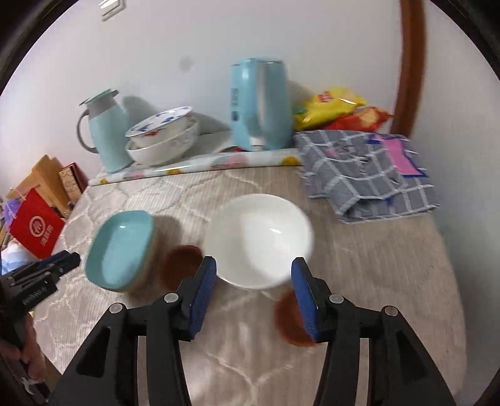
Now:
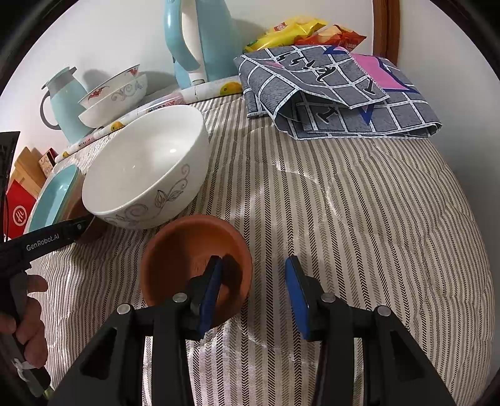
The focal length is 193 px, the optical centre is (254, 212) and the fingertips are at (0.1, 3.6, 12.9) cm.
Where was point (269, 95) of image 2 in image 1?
[337, 194]
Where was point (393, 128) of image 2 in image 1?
[407, 210]
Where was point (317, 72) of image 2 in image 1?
[360, 162]
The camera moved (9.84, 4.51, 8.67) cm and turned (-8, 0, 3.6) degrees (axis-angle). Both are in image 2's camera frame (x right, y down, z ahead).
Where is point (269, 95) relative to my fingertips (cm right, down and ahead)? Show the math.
Same point in image 1: (337, 194)
Lens distortion: too large to triangulate
Depth by eye ≈ 16.1 cm
Right of the camera ≈ 1.5 cm
Down from the camera ≈ -11.4 cm
Offset = (right, down, depth) - fingertips = (1.5, -11.4, 16.1) - (0.1, 3.6, 12.9) = (1.4, -15.0, 3.2) cm
Between the fingers? no
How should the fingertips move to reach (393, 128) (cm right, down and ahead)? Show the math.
Same point in image 1: (407, 210)
Lens distortion: too large to triangulate
Depth by eye ≈ 17.5 cm
Right of the camera ≈ 17.3 cm
Down from the camera ≈ -10.4 cm
Offset = (right, down, depth) - fingertips = (17.3, -10.4, 17.5) - (0.1, 3.6, 12.9) = (17.2, -14.0, 4.6) cm
Between the fingers? no
